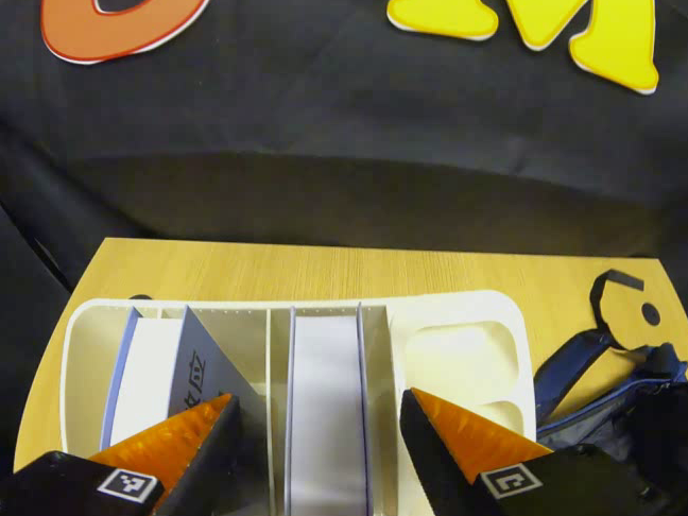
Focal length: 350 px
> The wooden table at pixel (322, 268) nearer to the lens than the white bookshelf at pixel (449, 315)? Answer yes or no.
No
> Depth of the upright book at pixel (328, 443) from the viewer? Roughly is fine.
108 mm
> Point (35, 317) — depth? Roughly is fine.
494 mm
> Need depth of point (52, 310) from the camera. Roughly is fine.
539 mm
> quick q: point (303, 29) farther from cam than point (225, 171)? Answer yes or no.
No
